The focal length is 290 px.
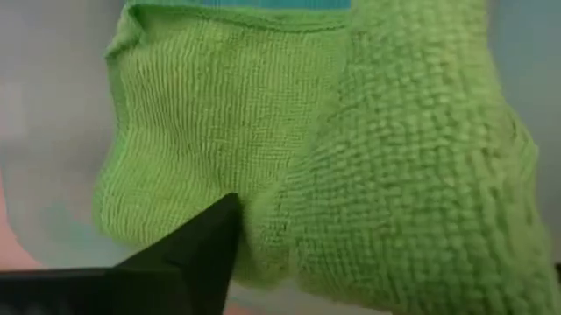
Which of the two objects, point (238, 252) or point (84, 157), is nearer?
point (238, 252)

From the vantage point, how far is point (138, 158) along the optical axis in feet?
0.41

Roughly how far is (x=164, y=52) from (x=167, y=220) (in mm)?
70

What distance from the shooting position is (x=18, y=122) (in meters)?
0.19

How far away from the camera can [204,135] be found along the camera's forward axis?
11.9 cm

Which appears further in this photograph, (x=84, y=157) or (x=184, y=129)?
(x=84, y=157)

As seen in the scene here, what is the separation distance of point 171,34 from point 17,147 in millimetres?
162

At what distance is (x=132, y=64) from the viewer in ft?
0.41

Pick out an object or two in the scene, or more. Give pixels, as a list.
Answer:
- lime towel [351, 149]

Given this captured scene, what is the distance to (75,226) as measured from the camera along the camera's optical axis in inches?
7.85

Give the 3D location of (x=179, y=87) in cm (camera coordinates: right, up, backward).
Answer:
(-4.1, 2.8, -11.8)

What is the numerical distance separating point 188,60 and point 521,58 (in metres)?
0.13

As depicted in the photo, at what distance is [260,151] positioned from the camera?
0.12 metres

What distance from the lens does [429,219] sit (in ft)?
0.19

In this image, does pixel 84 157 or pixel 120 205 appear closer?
pixel 120 205

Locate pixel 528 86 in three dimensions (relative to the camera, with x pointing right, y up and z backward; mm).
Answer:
(98, 28, -111)

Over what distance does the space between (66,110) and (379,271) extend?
0.20 meters

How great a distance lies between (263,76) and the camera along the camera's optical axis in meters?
0.12
